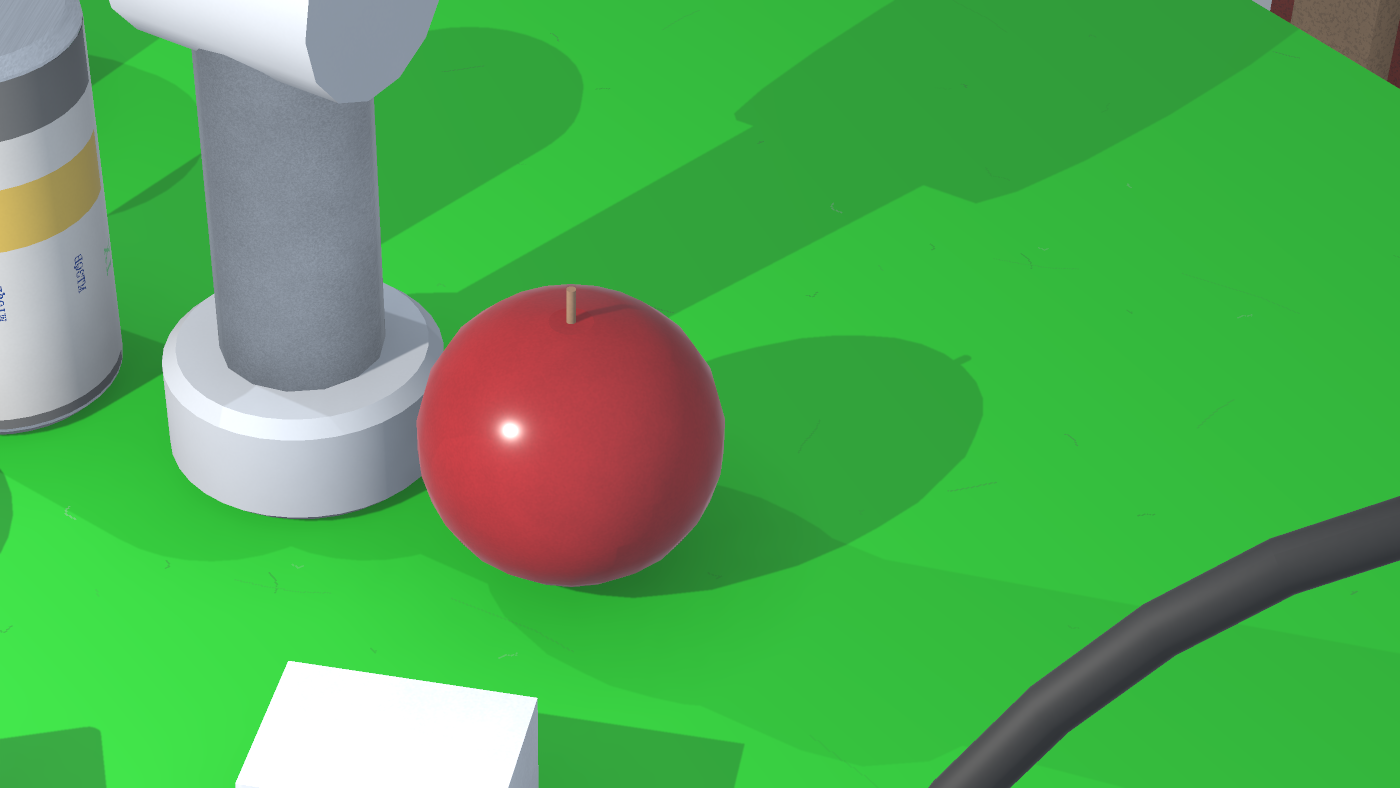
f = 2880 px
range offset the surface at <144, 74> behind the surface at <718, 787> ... 10.0 inches
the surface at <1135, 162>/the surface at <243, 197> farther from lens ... the surface at <1135, 162>
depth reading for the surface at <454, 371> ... 29.2 inches
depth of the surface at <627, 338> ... 29.1 inches
